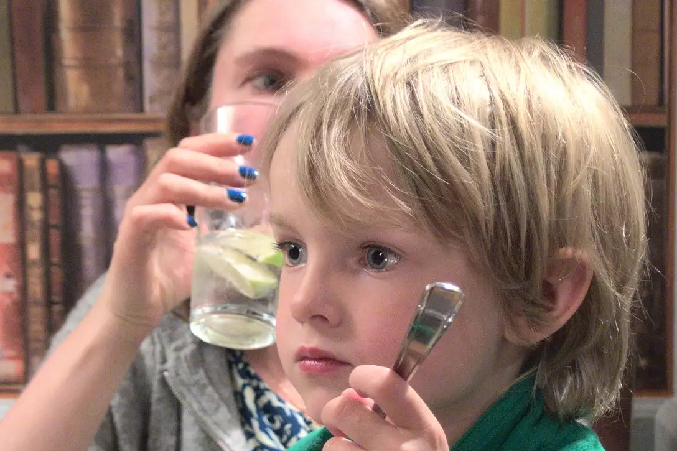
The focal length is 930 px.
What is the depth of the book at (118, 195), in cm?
162.9
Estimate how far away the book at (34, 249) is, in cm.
164.4
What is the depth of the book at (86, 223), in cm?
162.9
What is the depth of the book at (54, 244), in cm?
163.5
